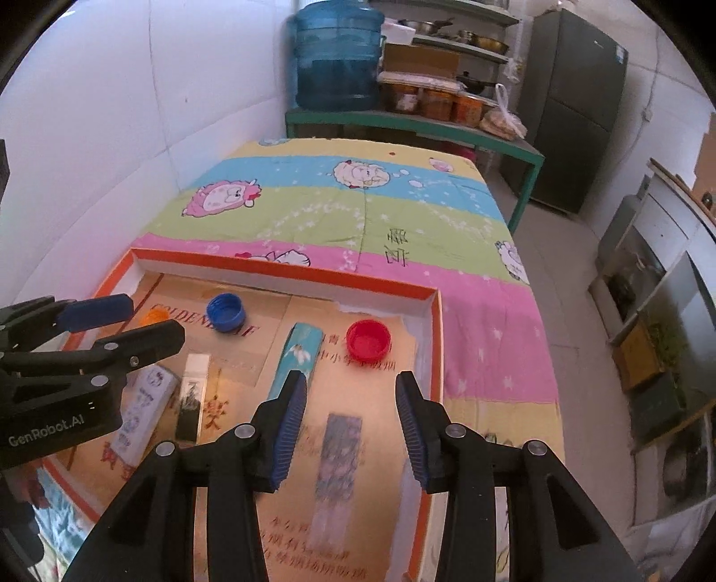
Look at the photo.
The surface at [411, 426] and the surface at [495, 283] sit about 0.212m from each other.
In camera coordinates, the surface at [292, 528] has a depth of 0.116m.
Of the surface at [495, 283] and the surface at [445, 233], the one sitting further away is the surface at [445, 233].
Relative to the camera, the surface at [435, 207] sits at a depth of 0.332m.
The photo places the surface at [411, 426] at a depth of 0.088m.
